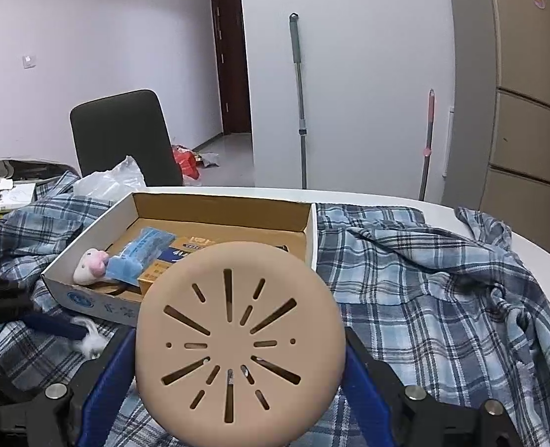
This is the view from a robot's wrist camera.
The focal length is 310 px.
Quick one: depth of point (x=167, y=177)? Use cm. 118.9
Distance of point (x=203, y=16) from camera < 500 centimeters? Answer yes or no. yes
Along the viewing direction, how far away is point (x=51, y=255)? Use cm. 30.0
